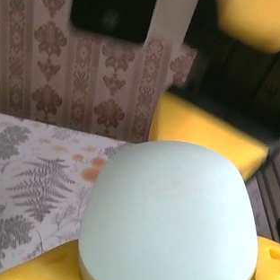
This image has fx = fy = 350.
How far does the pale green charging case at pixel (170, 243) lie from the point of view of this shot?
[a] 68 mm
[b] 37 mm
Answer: a
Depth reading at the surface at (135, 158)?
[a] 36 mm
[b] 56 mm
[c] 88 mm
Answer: c
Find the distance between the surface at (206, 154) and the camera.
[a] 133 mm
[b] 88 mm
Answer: b
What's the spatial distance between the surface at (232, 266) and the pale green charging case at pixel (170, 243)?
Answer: 13 mm
